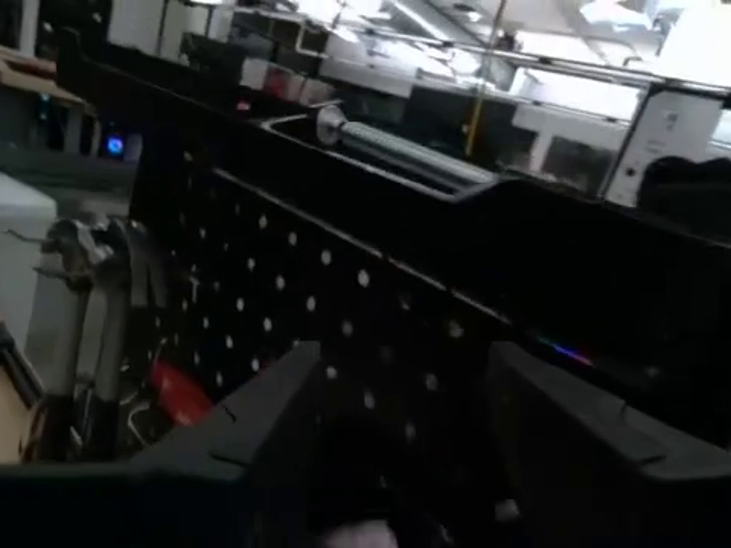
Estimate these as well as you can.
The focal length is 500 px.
Q1. Lateral offset direction of the steel hammer seen at x=107, y=344 relative to the TCP: left or right?
A1. left

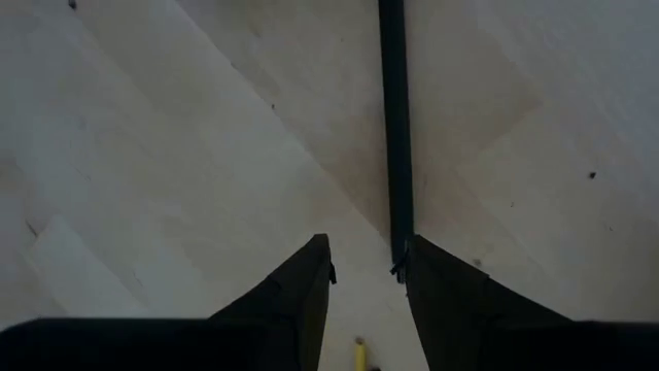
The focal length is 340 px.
Q2. Lateral offset direction of the rod seen at x=395, y=135 relative to the TCP: left or right?
A2. right

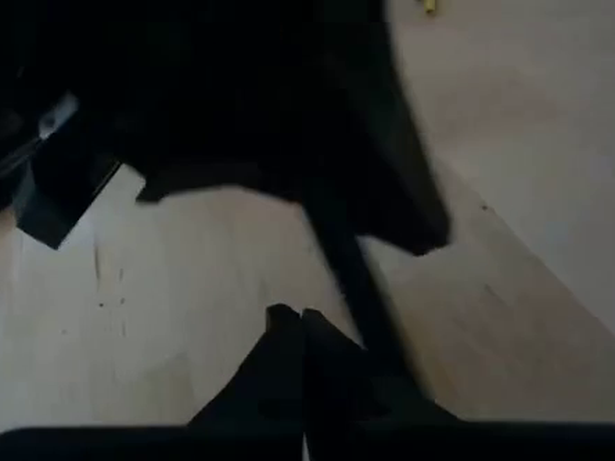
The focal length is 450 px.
Q3. Lateral offset direction of the black shaft seen at x=359, y=283 relative to the TCP: left or right?
A3. right

